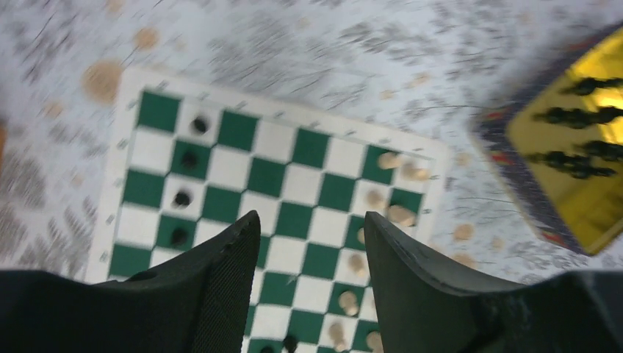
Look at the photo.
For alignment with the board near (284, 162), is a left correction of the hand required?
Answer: yep
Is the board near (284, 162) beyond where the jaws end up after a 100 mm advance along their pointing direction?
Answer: yep
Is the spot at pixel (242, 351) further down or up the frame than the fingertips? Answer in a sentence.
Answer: In the frame, the spot at pixel (242, 351) appears further down.
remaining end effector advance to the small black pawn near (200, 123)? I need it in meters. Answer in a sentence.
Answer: Along where the gripper points, the separation between its tips and the small black pawn near (200, 123) is 0.151 m.
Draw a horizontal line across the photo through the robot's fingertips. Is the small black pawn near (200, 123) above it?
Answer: Yep.
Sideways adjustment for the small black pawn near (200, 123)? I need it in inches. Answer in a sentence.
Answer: The left-right offset of the small black pawn near (200, 123) with respect to the end effector is 4.2 in left.
